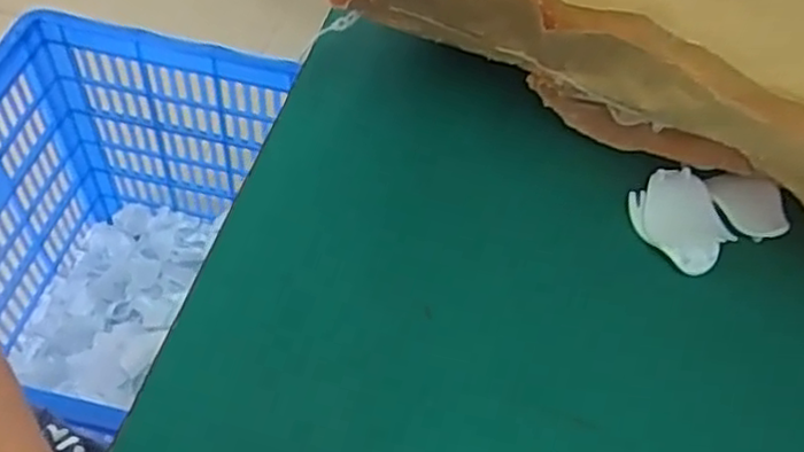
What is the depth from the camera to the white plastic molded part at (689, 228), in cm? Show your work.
Edge pixels: (630, 191), (709, 270)
Actual span across the line of sight ≈ 5.5 cm
Apparent span = √((709 - 630)² + (270 - 191)²) = 112 px
Focal length ≈ 770 px
Distance = focal length × actual span / apparent span = 770 × 5.5 / 112 = 37.8 cm
